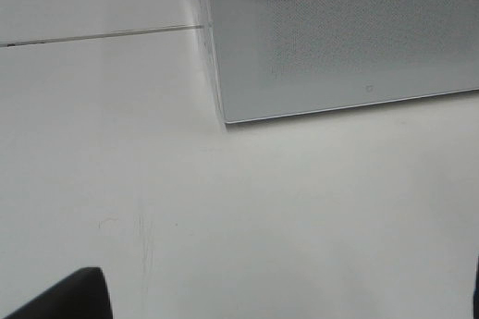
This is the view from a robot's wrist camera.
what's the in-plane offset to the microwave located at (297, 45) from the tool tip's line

Shift 9 mm to the right and 33 mm up.

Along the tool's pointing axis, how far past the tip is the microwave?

Around 390 mm forward.

